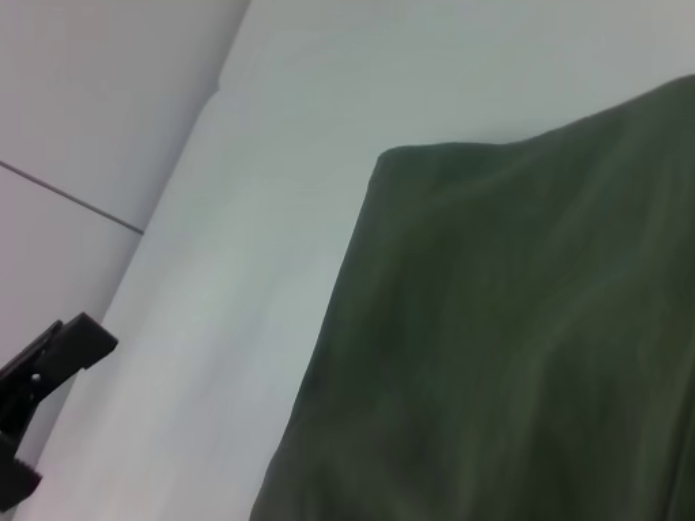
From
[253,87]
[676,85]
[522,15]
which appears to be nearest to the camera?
[676,85]

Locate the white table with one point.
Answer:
[384, 41]

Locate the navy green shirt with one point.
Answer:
(532, 367)

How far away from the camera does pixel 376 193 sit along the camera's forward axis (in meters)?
0.448

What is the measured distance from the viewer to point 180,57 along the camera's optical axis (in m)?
0.860

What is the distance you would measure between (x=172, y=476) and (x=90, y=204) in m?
0.365

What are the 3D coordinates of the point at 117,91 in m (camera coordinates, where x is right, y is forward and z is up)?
(-0.226, 0.825, 0.167)

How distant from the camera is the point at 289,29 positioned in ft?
2.443

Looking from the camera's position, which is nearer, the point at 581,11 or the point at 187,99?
the point at 581,11

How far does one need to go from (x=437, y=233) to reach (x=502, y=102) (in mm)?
84

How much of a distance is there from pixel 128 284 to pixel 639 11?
0.562m

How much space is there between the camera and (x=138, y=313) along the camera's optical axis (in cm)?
73.4

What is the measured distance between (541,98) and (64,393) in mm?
571

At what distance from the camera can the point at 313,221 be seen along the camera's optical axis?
53.7 centimetres

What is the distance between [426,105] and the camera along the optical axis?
0.481 m

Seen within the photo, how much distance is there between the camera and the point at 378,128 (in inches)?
20.30

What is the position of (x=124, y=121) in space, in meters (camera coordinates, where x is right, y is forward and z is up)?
(-0.221, 0.830, 0.138)

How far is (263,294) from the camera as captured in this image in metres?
0.549

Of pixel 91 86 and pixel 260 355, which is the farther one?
pixel 91 86
